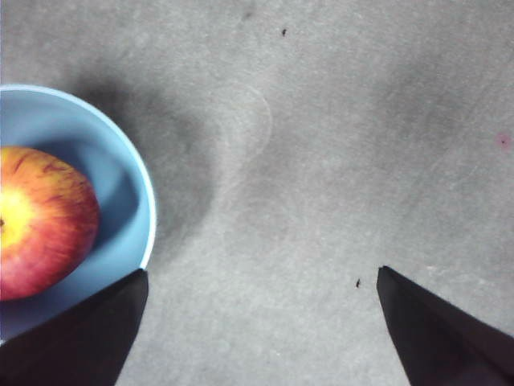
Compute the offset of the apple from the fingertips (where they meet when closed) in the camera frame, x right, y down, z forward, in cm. (-9.5, -2.4, 3.7)
